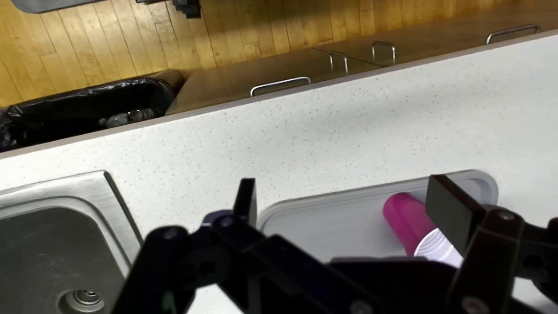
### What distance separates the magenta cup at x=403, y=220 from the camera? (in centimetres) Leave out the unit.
45.9

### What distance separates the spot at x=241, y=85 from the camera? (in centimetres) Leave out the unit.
72.3

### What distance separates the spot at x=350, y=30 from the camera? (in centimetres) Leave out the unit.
126.8

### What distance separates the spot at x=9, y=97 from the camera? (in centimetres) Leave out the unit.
115.8

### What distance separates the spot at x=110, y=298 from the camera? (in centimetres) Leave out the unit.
65.7

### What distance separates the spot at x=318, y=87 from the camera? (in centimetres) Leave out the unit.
43.1

